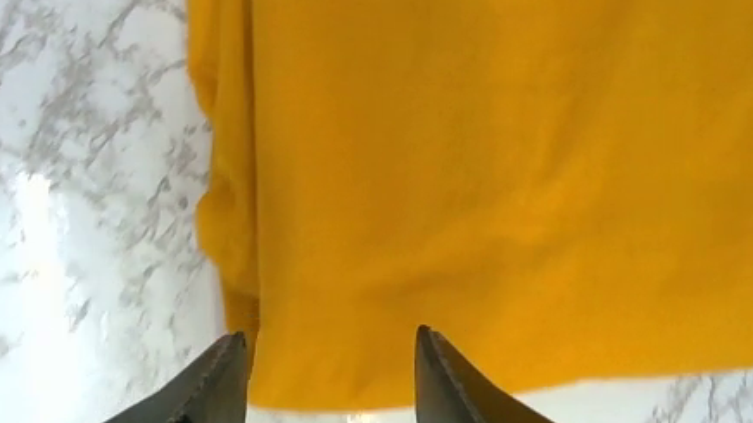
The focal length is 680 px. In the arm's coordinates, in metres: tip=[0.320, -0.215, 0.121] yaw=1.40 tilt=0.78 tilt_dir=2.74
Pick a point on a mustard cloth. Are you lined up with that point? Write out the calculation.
Mustard cloth: pixel (505, 80)
Spot straight below the gripper: (283, 297)
Gap right in the image ≈ 0.077 m
Gap up in the image ≈ 0.070 m
Image right, in the arm's axes = (cos(yaw), sin(yaw)) = (cos(1.40), sin(1.40)) = (0.170, 0.985)
Image up, in the arm's axes = (-sin(yaw), cos(yaw)) = (-0.985, 0.170)
Move = gap right × image right + gap up × image up = 0.077 × (0.170, 0.985) + 0.070 × (-0.985, 0.170) = (-0.056, 0.088) m
Target = tip + move = (0.320, -0.215) + (-0.056, 0.088) = (0.264, -0.127) m
Distance to move = √((-0.056)² + 0.088²) = 0.104 m
Lined up (within 0.02 m)? 0.104 ≥ 0.02, so no
